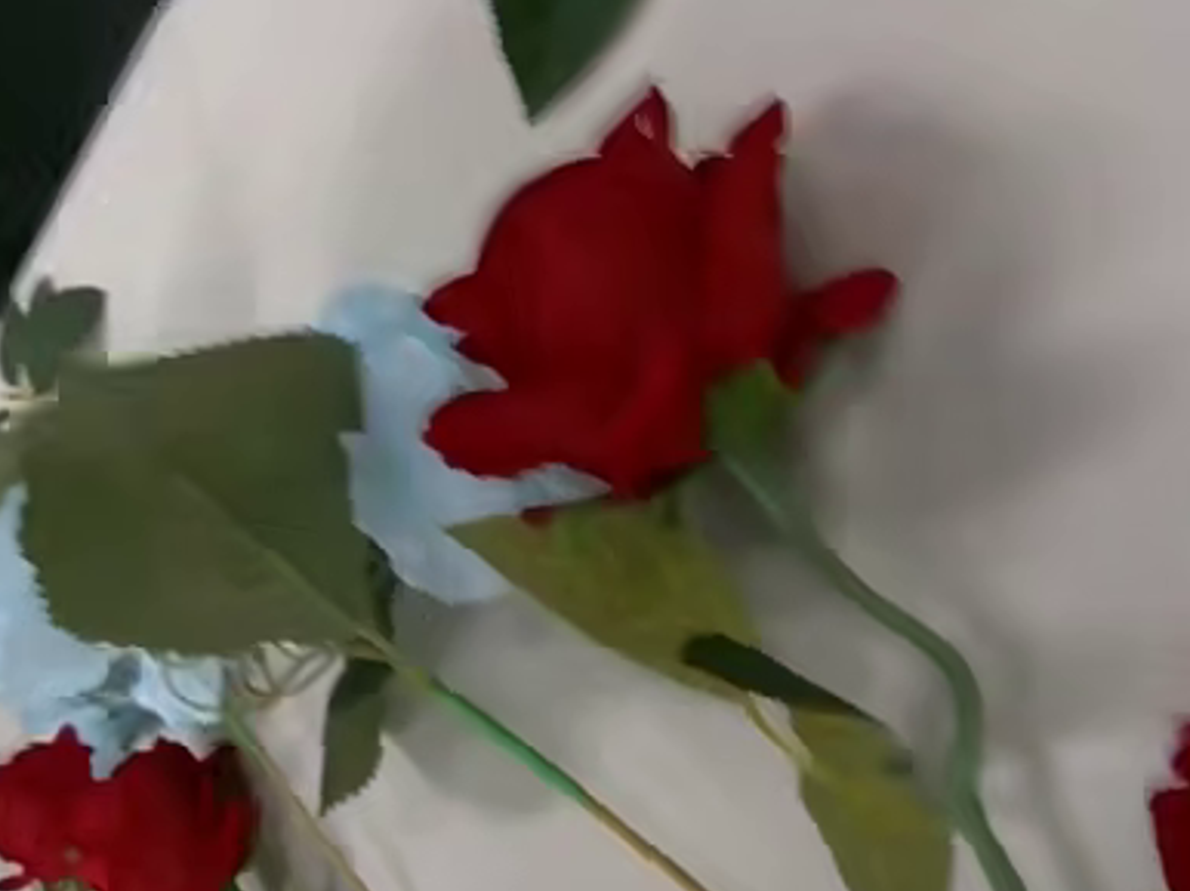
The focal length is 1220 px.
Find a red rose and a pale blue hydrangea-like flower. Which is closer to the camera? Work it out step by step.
Red rose: at (608, 319), depth ≈ 21.1 cm
Pale blue hydrangea-like flower: at (396, 491), depth ≈ 28.1 cm
Compare the depths: 21.1 < 28.1
Closer: red rose
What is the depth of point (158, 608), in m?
0.275
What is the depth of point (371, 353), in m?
0.276
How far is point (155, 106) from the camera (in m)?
0.446
